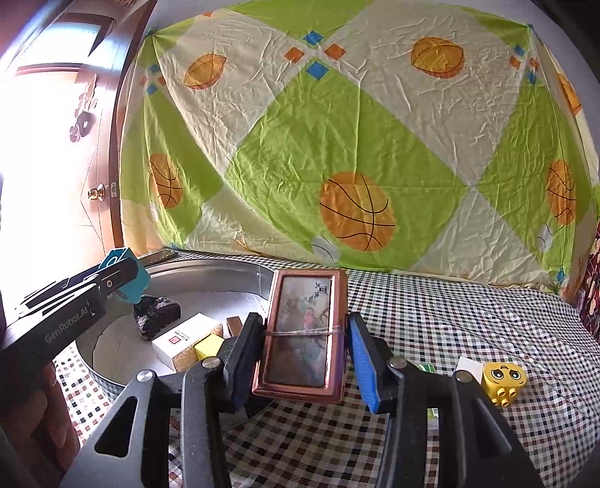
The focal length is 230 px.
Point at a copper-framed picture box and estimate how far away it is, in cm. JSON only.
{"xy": [303, 361], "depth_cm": 10.0}
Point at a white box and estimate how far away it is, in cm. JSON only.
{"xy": [173, 348], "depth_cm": 19.4}
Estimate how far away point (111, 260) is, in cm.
15.0
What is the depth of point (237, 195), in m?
0.518
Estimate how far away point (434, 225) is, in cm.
40.6
